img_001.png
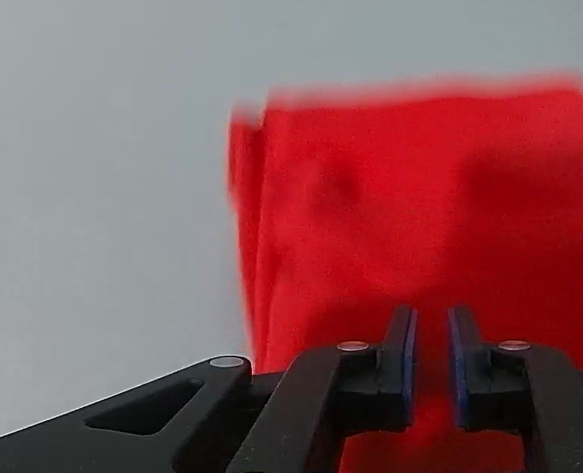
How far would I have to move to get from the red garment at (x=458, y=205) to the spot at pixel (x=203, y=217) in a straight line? about 11.7cm
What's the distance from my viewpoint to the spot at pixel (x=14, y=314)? about 24.3cm
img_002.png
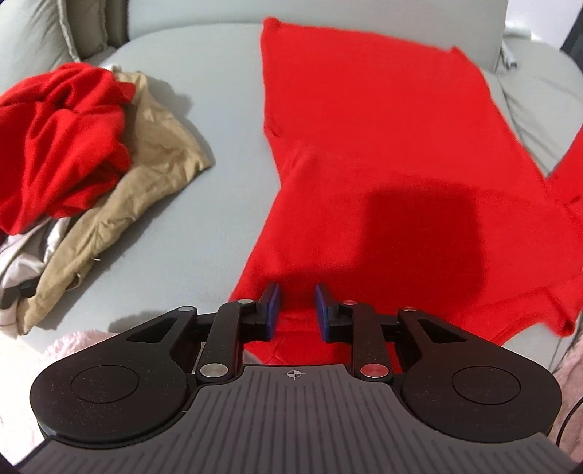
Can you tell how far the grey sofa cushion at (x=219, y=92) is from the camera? about 30.3cm
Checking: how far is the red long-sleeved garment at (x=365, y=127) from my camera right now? about 27.0cm
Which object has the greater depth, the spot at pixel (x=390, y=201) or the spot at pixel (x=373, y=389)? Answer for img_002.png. the spot at pixel (x=390, y=201)
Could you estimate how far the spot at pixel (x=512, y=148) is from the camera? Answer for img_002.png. about 27.9cm
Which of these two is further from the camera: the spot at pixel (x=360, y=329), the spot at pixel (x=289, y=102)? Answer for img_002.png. the spot at pixel (x=289, y=102)
